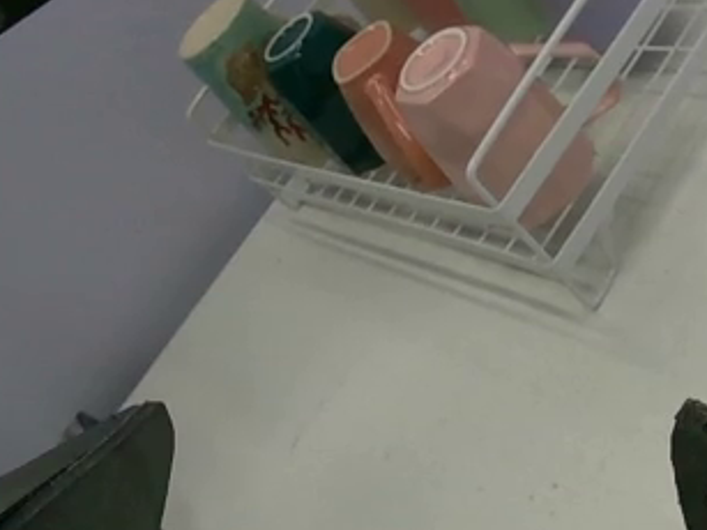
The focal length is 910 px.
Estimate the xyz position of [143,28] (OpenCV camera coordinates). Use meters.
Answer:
(-0.189, -0.214, 0.845)

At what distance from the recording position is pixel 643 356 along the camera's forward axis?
1.617 feet

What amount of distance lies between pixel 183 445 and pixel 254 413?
0.08 meters

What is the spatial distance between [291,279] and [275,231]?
8.4cm

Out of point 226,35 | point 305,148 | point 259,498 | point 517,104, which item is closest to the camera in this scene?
point 517,104

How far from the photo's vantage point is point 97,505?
116 millimetres

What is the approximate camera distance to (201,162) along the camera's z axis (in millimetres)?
900

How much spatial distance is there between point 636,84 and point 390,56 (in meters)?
0.18

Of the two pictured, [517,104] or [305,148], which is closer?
[517,104]

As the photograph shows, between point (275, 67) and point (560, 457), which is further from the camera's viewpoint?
point (275, 67)

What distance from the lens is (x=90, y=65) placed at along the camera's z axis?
32.67 inches

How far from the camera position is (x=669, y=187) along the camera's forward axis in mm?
551

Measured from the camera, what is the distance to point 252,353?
0.77m

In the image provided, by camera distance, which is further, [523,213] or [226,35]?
[226,35]

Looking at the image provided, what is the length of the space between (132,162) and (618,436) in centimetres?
55.8

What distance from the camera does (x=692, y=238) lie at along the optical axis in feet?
1.70

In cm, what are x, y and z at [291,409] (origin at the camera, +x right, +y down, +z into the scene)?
(-4.6, 10.8, 68.5)

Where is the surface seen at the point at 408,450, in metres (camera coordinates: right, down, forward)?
(0.036, 0.118, 0.575)

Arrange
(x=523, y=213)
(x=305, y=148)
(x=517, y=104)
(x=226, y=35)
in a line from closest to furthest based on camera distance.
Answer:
(x=517, y=104) → (x=523, y=213) → (x=226, y=35) → (x=305, y=148)

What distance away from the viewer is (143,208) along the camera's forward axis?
88.3 centimetres

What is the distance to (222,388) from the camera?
0.77m

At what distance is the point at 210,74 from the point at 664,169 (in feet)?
1.17

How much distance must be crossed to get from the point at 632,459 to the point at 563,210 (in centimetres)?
15.9
